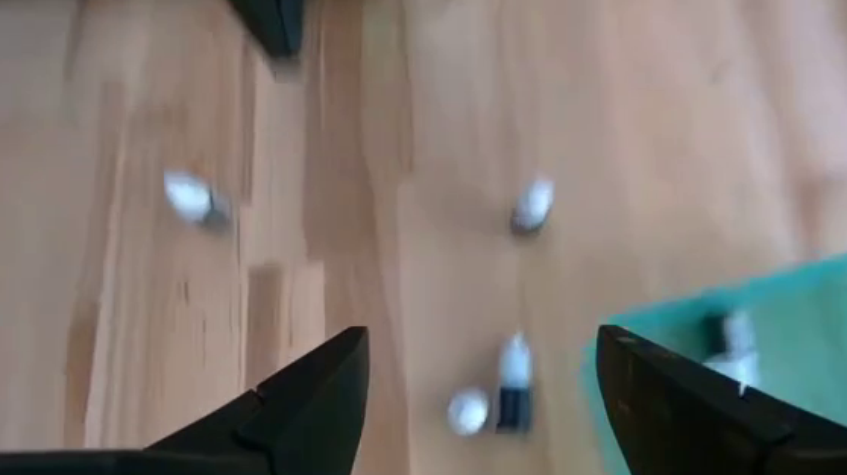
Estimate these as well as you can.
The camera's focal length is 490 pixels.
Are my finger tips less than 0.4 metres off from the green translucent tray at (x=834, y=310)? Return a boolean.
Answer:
true
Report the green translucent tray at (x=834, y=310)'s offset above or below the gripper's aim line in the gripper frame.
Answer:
0.061 metres down
